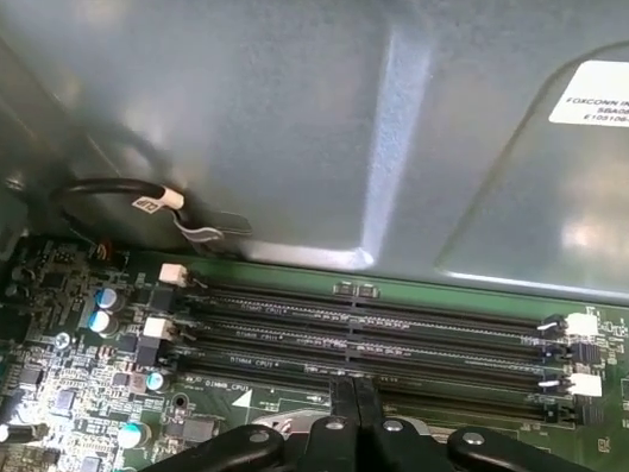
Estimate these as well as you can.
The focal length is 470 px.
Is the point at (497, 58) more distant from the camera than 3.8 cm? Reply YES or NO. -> YES
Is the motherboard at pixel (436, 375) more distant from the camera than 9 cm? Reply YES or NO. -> YES
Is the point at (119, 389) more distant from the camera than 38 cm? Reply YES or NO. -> NO
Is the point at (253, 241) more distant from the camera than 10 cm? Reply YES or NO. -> YES
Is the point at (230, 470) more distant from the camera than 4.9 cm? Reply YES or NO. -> YES
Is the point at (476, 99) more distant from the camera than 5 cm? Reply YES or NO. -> YES
